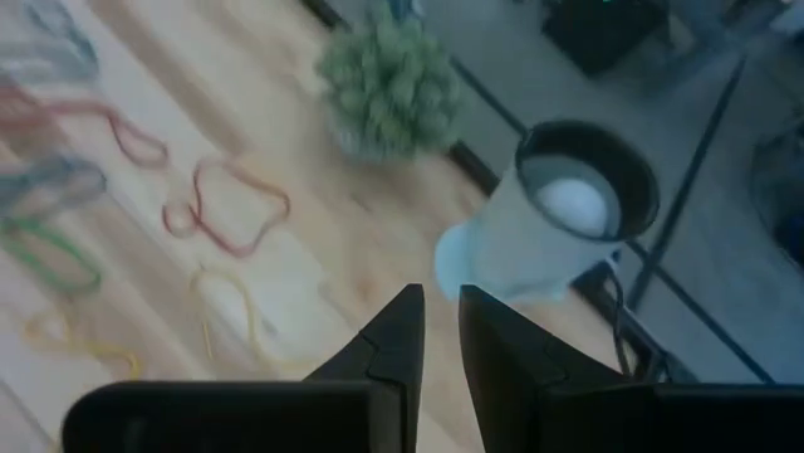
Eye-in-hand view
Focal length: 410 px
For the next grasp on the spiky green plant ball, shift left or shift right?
Left

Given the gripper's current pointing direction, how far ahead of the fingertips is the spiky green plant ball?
Around 29.2 cm

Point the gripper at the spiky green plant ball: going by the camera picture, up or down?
Up

